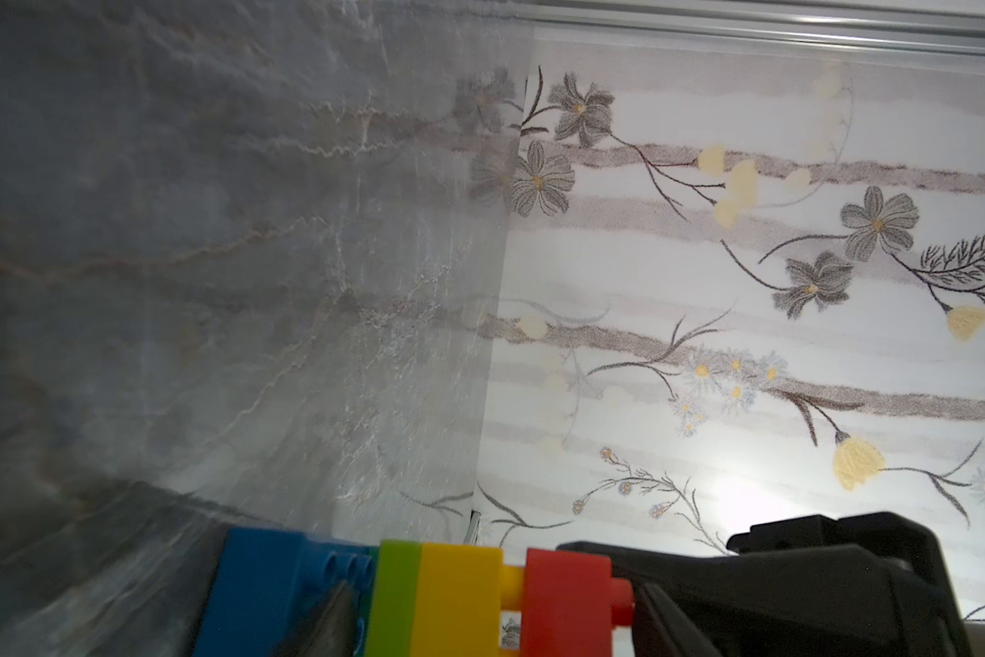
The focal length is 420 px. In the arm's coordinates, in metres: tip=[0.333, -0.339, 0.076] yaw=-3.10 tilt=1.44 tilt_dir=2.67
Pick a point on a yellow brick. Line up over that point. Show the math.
Yellow brick: at (454, 632)
Going straight down, the gripper lands at: (462, 602)
Offset right in the image ≈ -0.006 m
Offset up in the image ≈ 0.001 m
Image right, in the arm's axes = (cos(yaw), sin(yaw)) = (cos(-3.10), sin(-3.10)) = (-0.999, -0.042)
Image up, in the arm's axes = (-sin(yaw), cos(yaw)) = (0.042, -0.999)
Move = offset right × image right + offset up × image up = -0.006 × (-0.999, -0.042) + 0.001 × (0.042, -0.999) = (0.006, -0.001) m
New position = tip + move = (0.333, -0.339) + (0.006, -0.001) = (0.339, -0.340) m
Length of the move = √(0.006² + (-0.001)²) = 0.006 m
Lined up to begin with (within 0.02 m)? 0.006 < 0.02, so yes
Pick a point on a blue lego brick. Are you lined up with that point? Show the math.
Blue lego brick: at (279, 569)
Going straight down, the gripper lands at: (462, 602)
Offset right in the image ≈ -0.001 m
Offset up in the image ≈ 0.003 m
Image right, in the arm's axes = (cos(yaw), sin(yaw)) = (cos(-3.10), sin(-3.10)) = (-0.999, -0.042)
Image up, in the arm's axes = (-sin(yaw), cos(yaw)) = (0.042, -0.999)
Move = offset right × image right + offset up × image up = -0.001 × (-0.999, -0.042) + 0.003 × (0.042, -0.999) = (0.001, -0.003) m
New position = tip + move = (0.333, -0.339) + (0.001, -0.003) = (0.334, -0.342) m
Length of the move = √(0.001² + (-0.003)²) = 0.003 m
Lined up (within 0.02 m)? 0.003 < 0.02, so yes
